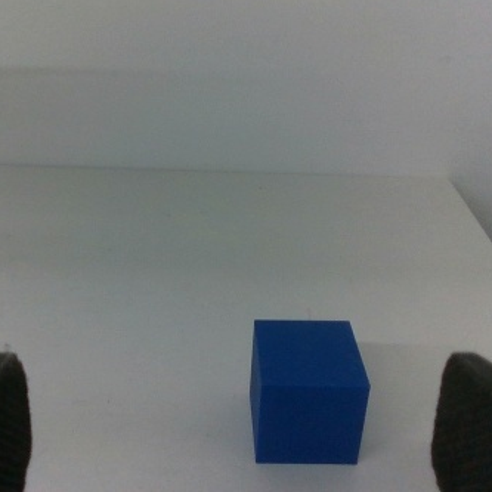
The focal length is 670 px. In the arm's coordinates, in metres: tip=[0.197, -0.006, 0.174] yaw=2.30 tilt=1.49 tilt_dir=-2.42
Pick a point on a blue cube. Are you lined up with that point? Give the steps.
Blue cube: pixel (308, 368)
Going straight down, the gripper lands: below the image
Gap right in the image ≈ 0.047 m
Gap up in the image ≈ 0.162 m
Image right, in the arm's axes = (cos(yaw), sin(yaw)) = (cos(2.30), sin(2.30)) = (-0.666, 0.746)
Image up, in the arm's axes = (-sin(yaw), cos(yaw)) = (-0.746, -0.666)
Move = gap right × image right + gap up × image up = 0.047 × (-0.666, 0.746) + 0.162 × (-0.746, -0.666) = (-0.152, -0.073) m
Goal = tip + move = (0.197, -0.006) + (-0.152, -0.073) = (0.045, -0.079) m
Distance to move = √((-0.152)² + (-0.073)²) = 0.169 m
Lined up (within 0.02 m)? 0.169 ≥ 0.02, so no
